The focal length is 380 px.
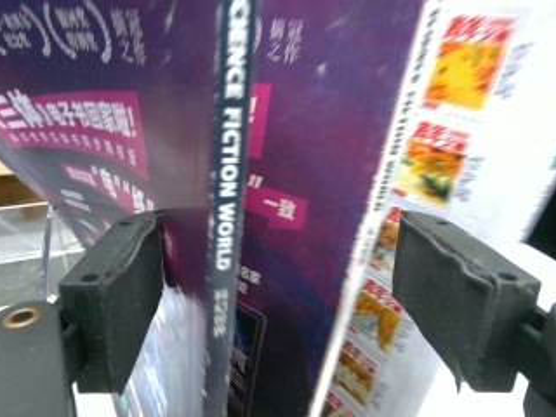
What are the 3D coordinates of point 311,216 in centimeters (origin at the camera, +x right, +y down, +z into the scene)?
(1.0, 0.2, 11.2)

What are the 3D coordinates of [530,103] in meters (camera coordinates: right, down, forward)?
(0.077, -0.032, 0.121)

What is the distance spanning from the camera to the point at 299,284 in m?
0.12

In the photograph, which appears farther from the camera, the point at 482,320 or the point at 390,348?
the point at 390,348

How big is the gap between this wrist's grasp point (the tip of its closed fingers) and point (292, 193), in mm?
13

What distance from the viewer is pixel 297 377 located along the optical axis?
0.13m

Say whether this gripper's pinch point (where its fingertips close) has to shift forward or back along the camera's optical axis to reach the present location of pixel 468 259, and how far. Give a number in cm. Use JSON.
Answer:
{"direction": "back", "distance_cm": 3.6}

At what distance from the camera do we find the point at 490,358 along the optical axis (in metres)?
0.07

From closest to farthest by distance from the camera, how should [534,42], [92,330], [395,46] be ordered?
1. [92,330]
2. [395,46]
3. [534,42]

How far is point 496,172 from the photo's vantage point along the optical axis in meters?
0.13

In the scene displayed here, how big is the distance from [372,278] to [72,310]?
13.8 centimetres

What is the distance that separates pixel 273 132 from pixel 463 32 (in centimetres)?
7.7

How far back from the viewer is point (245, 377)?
15.3 cm

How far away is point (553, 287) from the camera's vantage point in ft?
1.43

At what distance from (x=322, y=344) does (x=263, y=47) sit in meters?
0.09

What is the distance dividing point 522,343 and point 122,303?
7.4 centimetres

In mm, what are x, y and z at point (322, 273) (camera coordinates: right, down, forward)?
(13, 19, 114)

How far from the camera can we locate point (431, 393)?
0.17 meters

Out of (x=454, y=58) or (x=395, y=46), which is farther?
(x=454, y=58)

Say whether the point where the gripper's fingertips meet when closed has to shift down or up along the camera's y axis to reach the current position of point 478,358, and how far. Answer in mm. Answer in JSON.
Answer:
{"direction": "down", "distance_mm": 21}

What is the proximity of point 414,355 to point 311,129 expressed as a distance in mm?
113

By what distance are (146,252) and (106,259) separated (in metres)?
0.01

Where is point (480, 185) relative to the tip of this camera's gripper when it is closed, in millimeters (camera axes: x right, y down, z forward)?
(69, -16, 22)

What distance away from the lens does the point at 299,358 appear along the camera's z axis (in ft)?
0.42

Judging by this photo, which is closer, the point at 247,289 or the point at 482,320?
the point at 482,320

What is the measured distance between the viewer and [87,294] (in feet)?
0.20

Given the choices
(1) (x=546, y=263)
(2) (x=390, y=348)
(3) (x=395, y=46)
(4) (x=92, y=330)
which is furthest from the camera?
(1) (x=546, y=263)
